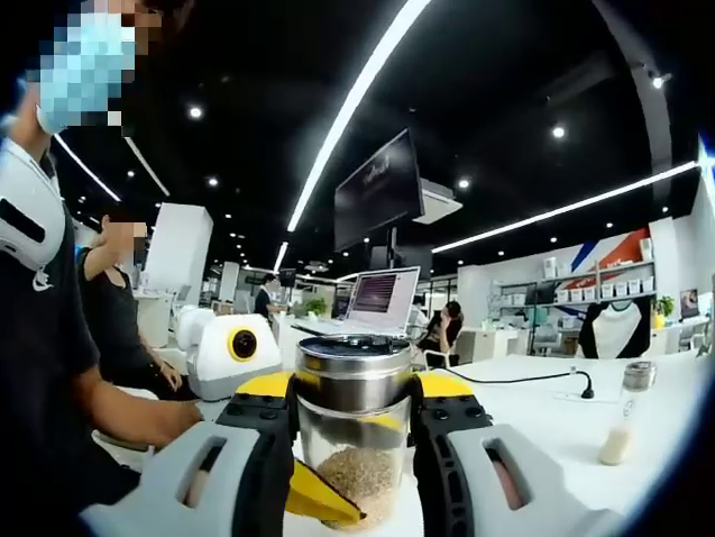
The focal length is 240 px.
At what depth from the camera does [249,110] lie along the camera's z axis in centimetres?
215.5

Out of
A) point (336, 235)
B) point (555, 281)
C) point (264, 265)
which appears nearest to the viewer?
point (336, 235)

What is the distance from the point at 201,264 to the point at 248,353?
5.413 metres

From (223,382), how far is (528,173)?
383.8 cm

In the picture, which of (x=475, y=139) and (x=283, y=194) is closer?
(x=475, y=139)

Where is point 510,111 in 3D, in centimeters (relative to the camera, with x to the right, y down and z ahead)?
(165.7, -169.2, 174.1)

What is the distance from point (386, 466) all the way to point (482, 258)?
6.116 metres

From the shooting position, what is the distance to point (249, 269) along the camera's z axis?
20.114 feet

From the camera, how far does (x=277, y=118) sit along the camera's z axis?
2318mm

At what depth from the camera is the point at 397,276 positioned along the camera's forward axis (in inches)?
34.94

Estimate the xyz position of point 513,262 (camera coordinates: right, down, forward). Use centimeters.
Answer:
(359.7, -14.1, 462.2)

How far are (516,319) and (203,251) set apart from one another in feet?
22.368

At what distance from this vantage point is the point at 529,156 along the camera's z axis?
2.266 m

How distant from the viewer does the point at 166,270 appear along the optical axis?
3368mm

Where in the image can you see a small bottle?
[617,435]

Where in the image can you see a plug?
(587, 392)

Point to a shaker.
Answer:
[638, 374]

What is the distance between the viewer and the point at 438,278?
18.372 feet

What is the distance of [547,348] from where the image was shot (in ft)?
9.341

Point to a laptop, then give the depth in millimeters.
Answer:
[383,297], 899 millimeters

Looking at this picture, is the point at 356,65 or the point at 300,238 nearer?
the point at 356,65
